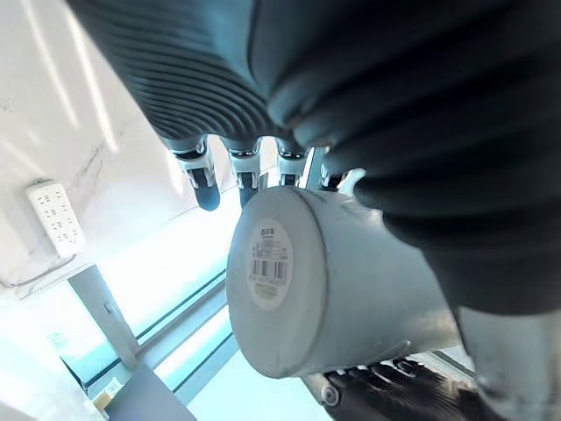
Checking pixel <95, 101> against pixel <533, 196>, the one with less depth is pixel <533, 196>.
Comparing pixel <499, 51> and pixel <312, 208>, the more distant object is pixel <312, 208>.
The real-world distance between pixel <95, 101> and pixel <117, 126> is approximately 2.7 inches.
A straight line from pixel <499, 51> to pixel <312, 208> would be 3.0 inches long.
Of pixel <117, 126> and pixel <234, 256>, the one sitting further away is pixel <117, 126>.
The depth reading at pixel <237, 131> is 3.8 inches.
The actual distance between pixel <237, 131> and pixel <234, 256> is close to 2.7 inches.
